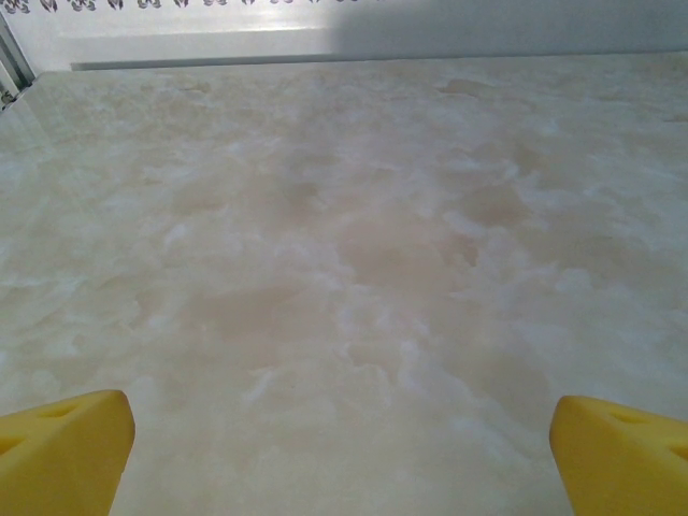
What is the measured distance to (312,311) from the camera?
19.5 cm

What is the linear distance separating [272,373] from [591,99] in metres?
0.314

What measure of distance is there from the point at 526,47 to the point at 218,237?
363 millimetres

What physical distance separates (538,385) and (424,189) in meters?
0.128

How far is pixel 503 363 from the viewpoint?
0.174m

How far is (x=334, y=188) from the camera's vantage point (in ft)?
0.835

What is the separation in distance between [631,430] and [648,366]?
0.407 ft

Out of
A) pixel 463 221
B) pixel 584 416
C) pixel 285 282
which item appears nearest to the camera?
pixel 584 416

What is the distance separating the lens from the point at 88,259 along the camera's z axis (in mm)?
221

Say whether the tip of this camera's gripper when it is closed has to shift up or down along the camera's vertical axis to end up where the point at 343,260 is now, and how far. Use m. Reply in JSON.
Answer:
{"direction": "up", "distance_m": 0.035}

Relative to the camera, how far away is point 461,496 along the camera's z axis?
142 mm

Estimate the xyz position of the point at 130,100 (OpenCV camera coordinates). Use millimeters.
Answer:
(-167, -131, 340)

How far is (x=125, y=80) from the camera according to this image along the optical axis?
1.197ft

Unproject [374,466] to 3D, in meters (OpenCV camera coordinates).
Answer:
(0.013, 0.072, 0.149)

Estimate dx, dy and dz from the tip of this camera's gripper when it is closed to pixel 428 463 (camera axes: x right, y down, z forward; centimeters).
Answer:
(3.2, 3.7, 5.5)

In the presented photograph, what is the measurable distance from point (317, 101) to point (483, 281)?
0.201 metres

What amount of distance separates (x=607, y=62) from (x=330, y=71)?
0.239 meters

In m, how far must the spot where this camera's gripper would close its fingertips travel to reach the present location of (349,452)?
0.068

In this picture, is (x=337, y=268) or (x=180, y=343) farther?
(x=337, y=268)

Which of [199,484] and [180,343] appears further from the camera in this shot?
[180,343]

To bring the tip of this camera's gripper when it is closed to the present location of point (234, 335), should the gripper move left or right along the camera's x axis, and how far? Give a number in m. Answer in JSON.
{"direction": "left", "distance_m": 0.046}

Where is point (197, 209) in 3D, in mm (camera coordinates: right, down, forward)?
(-81, -31, 246)

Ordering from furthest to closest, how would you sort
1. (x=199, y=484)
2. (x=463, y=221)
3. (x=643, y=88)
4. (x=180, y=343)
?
(x=643, y=88), (x=463, y=221), (x=180, y=343), (x=199, y=484)

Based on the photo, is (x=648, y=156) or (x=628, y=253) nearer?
(x=628, y=253)

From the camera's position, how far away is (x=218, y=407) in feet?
0.541

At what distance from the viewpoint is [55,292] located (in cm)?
20.6

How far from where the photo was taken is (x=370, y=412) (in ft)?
0.531
